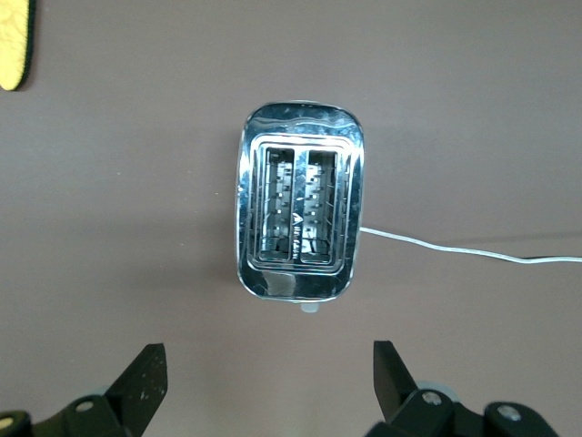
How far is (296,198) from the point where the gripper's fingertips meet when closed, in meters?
0.284

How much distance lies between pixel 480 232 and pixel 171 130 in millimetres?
565

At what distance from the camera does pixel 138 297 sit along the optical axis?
63.4cm

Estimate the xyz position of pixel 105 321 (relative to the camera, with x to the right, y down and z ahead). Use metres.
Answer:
(-0.345, 0.187, 0.641)

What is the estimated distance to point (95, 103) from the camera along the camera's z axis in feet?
1.941

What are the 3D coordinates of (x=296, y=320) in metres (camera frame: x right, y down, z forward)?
(0.005, 0.182, 0.639)

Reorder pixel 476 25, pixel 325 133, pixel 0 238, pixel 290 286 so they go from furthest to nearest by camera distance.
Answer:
pixel 0 238, pixel 476 25, pixel 290 286, pixel 325 133

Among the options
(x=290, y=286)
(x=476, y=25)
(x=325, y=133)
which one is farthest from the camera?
(x=476, y=25)

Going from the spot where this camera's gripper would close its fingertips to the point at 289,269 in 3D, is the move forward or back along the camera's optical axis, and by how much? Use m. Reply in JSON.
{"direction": "forward", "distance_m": 0.287}

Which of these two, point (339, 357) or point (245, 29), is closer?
point (245, 29)

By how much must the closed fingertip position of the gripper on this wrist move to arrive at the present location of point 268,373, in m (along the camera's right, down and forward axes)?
(-0.035, 0.226, 0.489)

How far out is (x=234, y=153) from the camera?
0.602m

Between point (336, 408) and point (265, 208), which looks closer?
point (265, 208)

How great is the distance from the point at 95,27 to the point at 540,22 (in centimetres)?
73.5

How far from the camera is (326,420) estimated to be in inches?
26.14

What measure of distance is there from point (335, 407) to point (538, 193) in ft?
1.749

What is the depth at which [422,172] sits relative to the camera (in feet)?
1.981

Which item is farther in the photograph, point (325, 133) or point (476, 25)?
point (476, 25)

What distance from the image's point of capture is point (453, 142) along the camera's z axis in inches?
23.52

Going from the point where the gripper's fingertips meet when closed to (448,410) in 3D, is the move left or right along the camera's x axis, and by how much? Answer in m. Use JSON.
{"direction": "right", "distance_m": 0.055}

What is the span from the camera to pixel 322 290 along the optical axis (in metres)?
0.453

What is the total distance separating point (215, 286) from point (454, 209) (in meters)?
0.442

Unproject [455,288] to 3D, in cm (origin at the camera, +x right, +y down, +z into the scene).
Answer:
(29.1, 12.2, 62.9)

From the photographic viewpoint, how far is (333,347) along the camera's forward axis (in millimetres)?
645

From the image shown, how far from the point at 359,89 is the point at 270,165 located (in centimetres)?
24.3

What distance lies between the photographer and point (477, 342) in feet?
2.108

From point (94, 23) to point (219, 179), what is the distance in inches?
12.93
